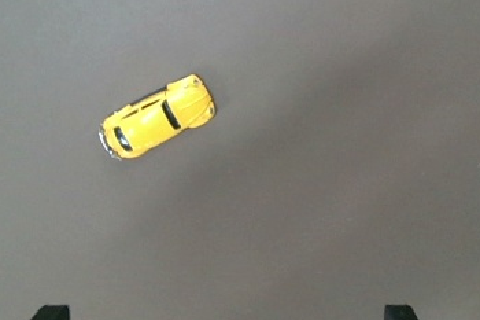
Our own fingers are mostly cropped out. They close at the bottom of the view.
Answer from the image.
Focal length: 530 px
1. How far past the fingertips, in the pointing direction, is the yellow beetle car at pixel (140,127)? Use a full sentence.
The forward offset of the yellow beetle car at pixel (140,127) from the gripper's fingertips along the tool axis is 32.3cm.
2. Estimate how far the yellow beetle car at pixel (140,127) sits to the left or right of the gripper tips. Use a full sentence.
Lining my fingers up with the yellow beetle car at pixel (140,127) takes a sideways move of 10.1cm left.
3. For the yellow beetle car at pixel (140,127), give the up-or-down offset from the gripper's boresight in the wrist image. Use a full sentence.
Aligning the fingers with the yellow beetle car at pixel (140,127), as seen in the wrist camera, takes a vertical move of 2.1cm up.
